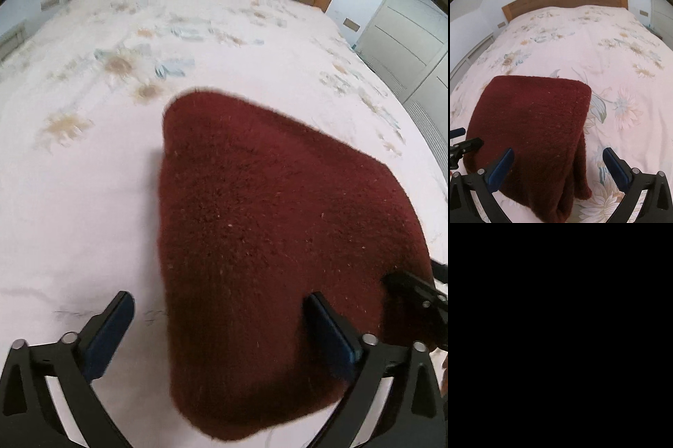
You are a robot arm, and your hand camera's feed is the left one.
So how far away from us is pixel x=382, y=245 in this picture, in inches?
5.6 in
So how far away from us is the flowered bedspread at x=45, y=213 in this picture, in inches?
6.0 in
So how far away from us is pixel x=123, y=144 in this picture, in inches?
7.7 in
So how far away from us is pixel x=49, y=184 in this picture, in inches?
6.4 in
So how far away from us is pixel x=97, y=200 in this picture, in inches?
6.7 in
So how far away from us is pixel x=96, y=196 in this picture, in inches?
6.7 in
